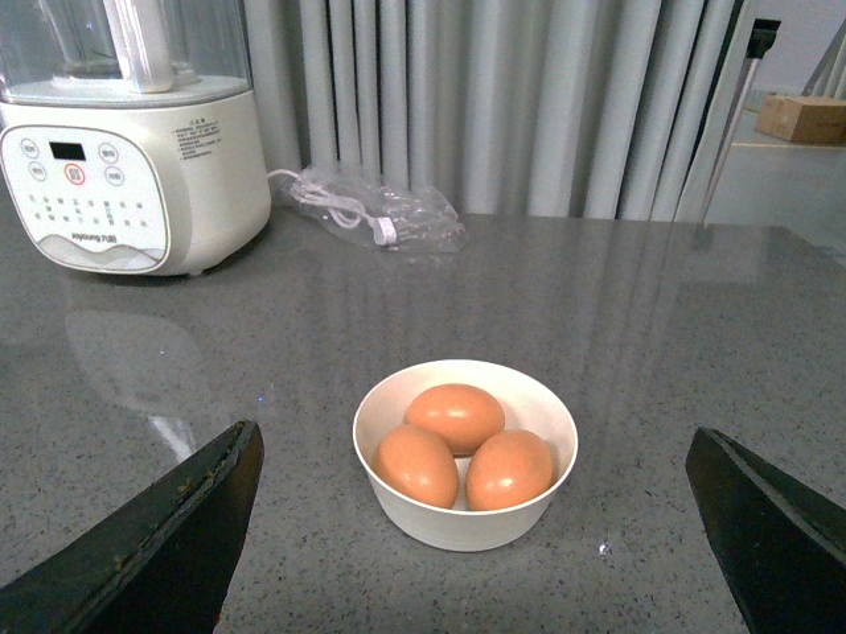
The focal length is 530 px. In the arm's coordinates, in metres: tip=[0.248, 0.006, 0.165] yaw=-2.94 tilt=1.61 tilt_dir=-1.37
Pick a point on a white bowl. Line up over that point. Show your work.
White bowl: at (461, 527)
Where the gripper would land: below the picture
Error right in the picture: about 0.006 m
Error up in the picture: about 0.096 m
Picture right, in the arm's axes = (cos(yaw), sin(yaw)) = (cos(-2.94), sin(-2.94)) = (-0.980, -0.200)
Picture up, in the arm's axes = (-sin(yaw), cos(yaw)) = (0.200, -0.980)
Move = error right * picture right + error up * picture up = 0.006 * (-0.980, -0.200) + 0.096 * (0.200, -0.980) = (0.013, -0.095) m
Target = tip + move = (0.248, 0.006) + (0.013, -0.095) = (0.261, -0.089) m
Length of the move = sqrt(0.013^2 + (-0.095)^2) = 0.096 m
Lined up before moving (within 0.02 m)? 0.096 >= 0.02, so no
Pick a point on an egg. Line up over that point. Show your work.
Egg: at (454, 414)
Where the gripper would land: below the picture
Error right in the picture: about 0.006 m
Error up in the picture: about 0.157 m
Picture right, in the arm's axes = (cos(yaw), sin(yaw)) = (cos(-2.94), sin(-2.94)) = (-0.980, -0.200)
Picture up, in the arm's axes = (-sin(yaw), cos(yaw)) = (0.200, -0.980)
Move = error right * picture right + error up * picture up = 0.006 * (-0.980, -0.200) + 0.157 * (0.200, -0.980) = (0.026, -0.155) m
Target = tip + move = (0.248, 0.006) + (0.026, -0.155) = (0.274, -0.149) m
Length of the move = sqrt(0.026^2 + (-0.155)^2) = 0.157 m
Lined up before moving (within 0.02 m)? 0.157 >= 0.02, so no
